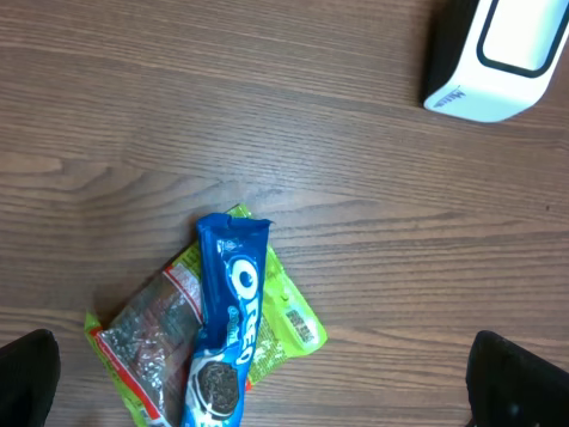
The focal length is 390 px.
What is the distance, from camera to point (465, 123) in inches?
15.88

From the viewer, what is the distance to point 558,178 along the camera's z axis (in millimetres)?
431

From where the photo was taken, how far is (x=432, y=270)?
391 millimetres

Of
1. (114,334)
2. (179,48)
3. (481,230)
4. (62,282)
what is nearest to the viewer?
(114,334)

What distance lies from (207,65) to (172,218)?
0.138m

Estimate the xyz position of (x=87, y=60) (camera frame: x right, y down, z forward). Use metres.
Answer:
(-0.165, -0.128, 0.313)

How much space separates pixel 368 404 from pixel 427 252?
15.6 centimetres

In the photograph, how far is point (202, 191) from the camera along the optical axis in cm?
33.5

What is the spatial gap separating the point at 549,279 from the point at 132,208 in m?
0.428

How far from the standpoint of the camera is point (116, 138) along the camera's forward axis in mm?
318

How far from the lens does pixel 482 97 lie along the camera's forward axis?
0.354m

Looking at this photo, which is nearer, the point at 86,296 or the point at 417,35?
the point at 86,296

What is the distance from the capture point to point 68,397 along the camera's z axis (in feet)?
0.998

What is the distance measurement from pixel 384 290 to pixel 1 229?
1.107ft

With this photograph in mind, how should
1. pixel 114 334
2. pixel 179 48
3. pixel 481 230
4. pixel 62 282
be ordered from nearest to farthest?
pixel 114 334 → pixel 62 282 → pixel 179 48 → pixel 481 230

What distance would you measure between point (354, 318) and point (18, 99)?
1.138 ft

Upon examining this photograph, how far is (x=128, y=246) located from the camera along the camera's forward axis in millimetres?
318

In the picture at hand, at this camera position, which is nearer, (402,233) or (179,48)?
(179,48)

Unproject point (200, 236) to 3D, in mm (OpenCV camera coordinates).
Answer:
(-62, 17, 283)

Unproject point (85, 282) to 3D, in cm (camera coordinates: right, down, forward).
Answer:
(-16.5, 5.7, 30.9)

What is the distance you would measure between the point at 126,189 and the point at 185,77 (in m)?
0.110

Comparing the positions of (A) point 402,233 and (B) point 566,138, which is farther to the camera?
(B) point 566,138

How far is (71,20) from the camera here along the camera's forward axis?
0.310m
